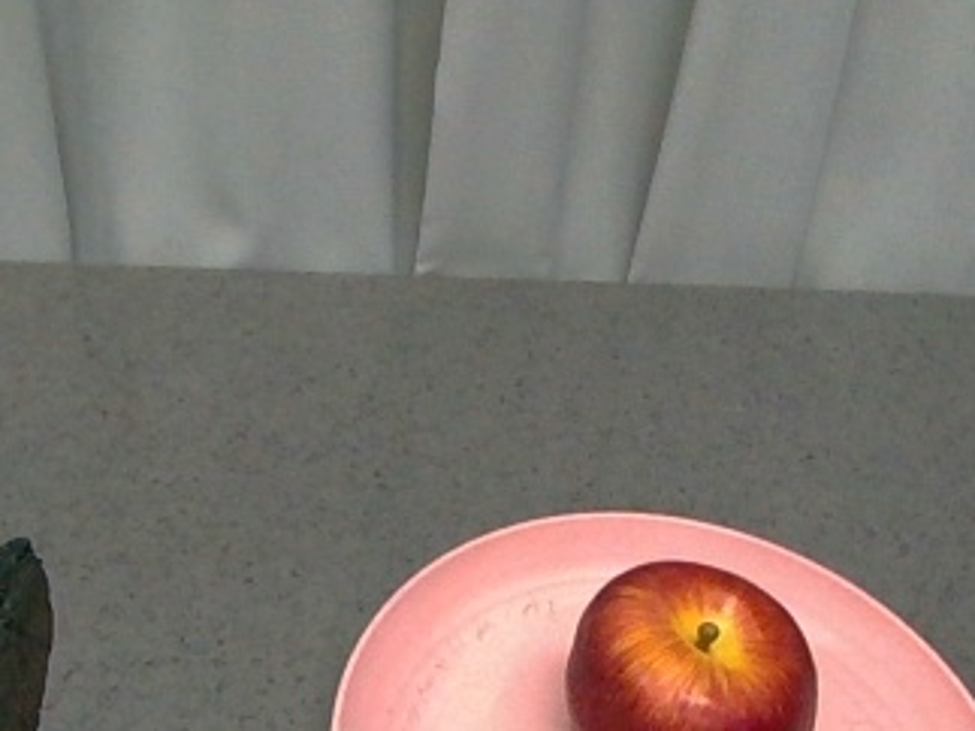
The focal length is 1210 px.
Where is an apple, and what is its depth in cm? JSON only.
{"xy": [689, 666], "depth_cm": 36.3}
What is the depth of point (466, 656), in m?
0.444
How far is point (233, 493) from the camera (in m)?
0.534
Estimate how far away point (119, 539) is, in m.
0.505
